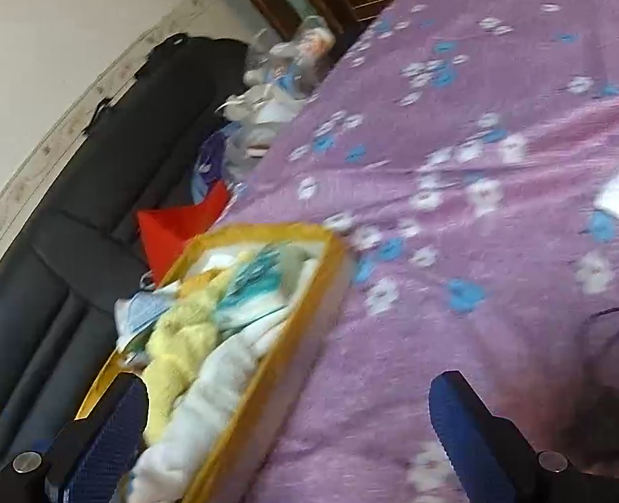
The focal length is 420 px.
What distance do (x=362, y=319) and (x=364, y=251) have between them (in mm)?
59

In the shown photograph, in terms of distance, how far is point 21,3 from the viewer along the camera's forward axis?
1007 mm

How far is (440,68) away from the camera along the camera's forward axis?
444mm

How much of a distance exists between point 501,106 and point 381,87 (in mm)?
175

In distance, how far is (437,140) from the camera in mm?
365

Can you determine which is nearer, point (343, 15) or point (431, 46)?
point (431, 46)

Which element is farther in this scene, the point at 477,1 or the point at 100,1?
the point at 100,1

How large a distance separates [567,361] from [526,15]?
0.44 meters

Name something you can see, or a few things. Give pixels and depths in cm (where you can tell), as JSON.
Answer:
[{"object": "yellow towel", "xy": [179, 342], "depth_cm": 28.6}, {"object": "black sofa", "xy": [65, 288]}]

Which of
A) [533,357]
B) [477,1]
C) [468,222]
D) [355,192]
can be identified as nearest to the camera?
[533,357]

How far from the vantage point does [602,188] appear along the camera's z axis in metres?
0.23

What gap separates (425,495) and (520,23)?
0.50 meters

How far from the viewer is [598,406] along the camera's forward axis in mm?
163

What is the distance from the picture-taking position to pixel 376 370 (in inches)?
9.98

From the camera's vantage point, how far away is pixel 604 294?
0.641 ft

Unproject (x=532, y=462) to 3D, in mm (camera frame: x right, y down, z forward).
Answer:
(45, 42, 68)

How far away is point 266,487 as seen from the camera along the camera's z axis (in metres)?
0.23

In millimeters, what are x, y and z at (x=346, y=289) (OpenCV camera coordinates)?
(27, 27, 302)
